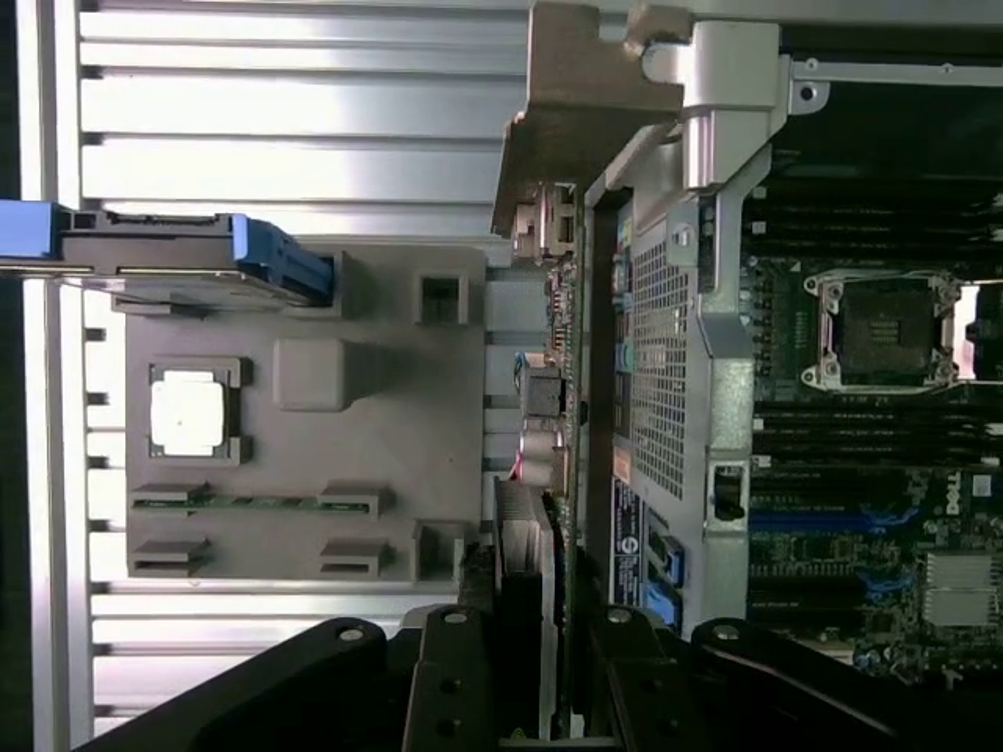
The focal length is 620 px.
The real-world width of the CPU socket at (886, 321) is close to 8 centimeters.
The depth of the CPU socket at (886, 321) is 37 centimeters.
